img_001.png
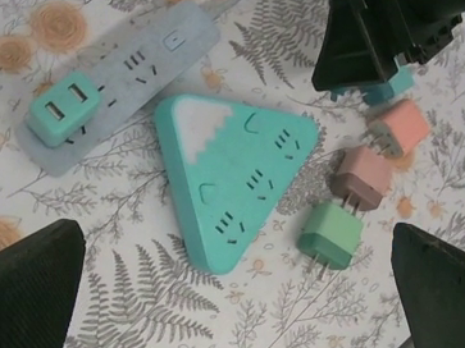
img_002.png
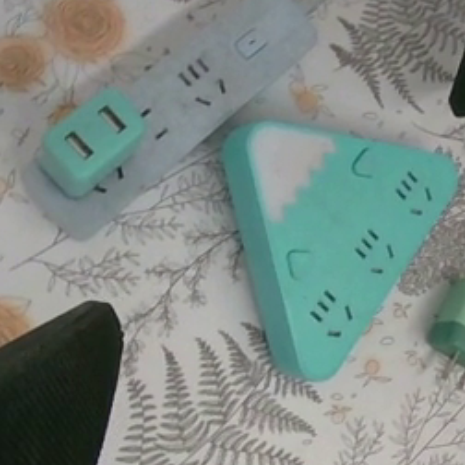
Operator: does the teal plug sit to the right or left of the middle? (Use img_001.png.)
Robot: left
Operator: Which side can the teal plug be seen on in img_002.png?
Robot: left
